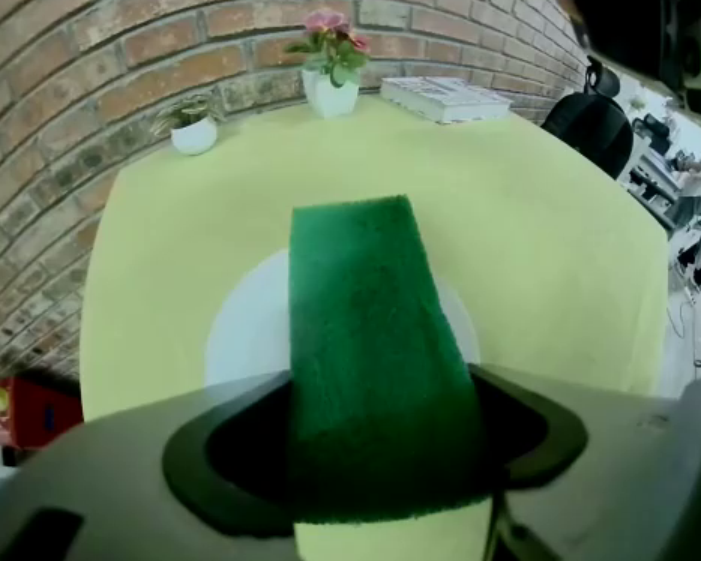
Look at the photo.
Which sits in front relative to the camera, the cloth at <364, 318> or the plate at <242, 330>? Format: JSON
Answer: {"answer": "cloth"}
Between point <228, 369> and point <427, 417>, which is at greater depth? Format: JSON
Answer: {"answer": "point <228, 369>"}
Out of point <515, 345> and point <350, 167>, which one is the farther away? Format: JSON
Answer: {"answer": "point <350, 167>"}
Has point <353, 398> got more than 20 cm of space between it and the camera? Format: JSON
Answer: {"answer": false}
